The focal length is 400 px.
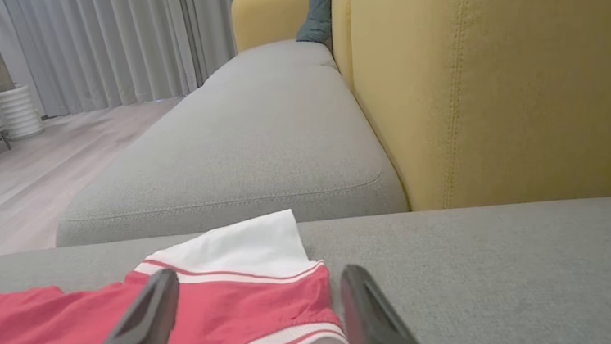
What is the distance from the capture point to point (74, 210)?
61.0 cm

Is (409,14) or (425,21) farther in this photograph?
(409,14)

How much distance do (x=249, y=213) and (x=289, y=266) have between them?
28.2 cm

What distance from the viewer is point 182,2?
354.6 cm

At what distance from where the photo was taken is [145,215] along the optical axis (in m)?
0.582

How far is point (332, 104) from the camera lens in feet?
3.154

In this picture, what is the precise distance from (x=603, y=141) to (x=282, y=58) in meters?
1.561

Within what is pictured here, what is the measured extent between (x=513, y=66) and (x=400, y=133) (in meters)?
0.210

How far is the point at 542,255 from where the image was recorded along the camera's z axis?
12.07 inches

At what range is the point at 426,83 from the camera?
53.1 cm

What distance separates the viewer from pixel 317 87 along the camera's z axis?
1.162m

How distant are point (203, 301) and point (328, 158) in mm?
416

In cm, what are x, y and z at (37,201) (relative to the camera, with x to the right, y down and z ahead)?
(-119.7, 11.9, 167.1)

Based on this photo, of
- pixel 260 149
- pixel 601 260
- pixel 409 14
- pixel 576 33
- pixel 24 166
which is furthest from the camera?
pixel 24 166

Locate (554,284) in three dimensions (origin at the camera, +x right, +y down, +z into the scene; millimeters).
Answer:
(162, 74, 272)

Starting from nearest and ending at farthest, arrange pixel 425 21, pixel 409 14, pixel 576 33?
pixel 576 33 → pixel 425 21 → pixel 409 14

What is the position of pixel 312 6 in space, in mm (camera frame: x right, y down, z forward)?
(25, -882, 2401)

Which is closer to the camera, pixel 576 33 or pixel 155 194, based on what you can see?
pixel 576 33

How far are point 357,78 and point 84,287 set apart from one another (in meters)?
1.068

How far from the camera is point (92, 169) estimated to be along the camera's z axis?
2.019 metres

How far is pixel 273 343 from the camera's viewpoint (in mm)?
217

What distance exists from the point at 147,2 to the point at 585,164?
3.759 meters

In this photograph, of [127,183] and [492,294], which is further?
[127,183]
